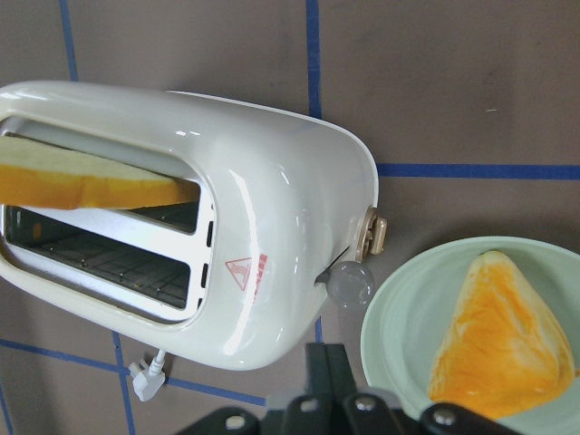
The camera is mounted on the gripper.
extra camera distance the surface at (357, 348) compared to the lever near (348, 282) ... 7 in.
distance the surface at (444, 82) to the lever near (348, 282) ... 7 in.
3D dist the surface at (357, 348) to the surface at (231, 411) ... 11 in.
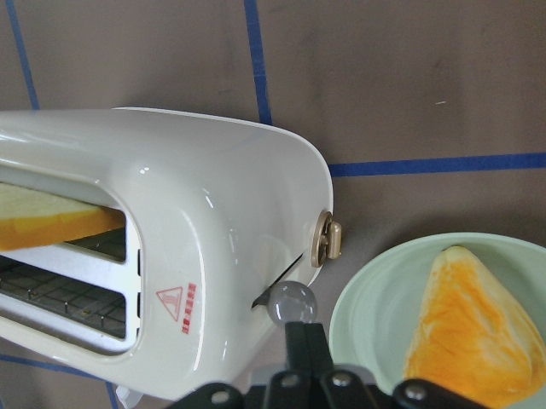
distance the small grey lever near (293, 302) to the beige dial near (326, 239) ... 4 in.
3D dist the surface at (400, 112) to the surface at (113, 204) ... 8 in.
